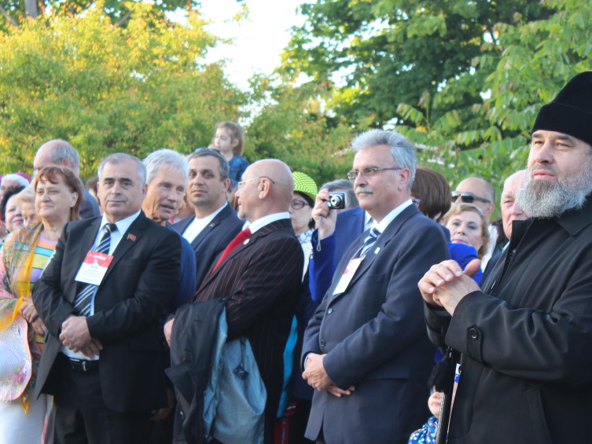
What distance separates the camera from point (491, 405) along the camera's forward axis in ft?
10.6

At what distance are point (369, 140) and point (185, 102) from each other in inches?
565

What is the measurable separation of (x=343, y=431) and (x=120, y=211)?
1.97 m

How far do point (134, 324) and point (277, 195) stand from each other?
3.46ft

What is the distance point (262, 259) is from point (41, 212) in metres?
1.51

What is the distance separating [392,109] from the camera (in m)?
25.3

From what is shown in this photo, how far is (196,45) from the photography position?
2151 centimetres

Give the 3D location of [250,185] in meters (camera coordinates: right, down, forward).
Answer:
(-0.25, -0.20, 5.75)

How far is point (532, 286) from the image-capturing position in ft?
11.0

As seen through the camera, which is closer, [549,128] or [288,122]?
[549,128]

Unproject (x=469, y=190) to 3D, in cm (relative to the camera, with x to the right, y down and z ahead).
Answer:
(116, -21, 699)

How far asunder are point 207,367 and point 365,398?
1.08m

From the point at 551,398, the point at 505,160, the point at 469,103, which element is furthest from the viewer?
the point at 469,103

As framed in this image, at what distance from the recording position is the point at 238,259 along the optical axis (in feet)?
18.4

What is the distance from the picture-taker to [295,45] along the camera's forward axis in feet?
93.0

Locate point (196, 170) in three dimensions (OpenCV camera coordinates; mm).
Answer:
(-604, -311, 6392)

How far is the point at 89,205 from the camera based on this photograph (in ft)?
22.2

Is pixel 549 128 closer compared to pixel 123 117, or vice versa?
pixel 549 128

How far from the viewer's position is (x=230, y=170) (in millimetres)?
9362

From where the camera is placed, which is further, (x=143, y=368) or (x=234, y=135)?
(x=234, y=135)

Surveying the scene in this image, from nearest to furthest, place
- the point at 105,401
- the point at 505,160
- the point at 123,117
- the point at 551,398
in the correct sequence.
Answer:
the point at 551,398 < the point at 105,401 < the point at 505,160 < the point at 123,117

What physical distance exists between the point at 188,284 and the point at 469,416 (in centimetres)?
298

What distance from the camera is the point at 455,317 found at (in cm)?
327
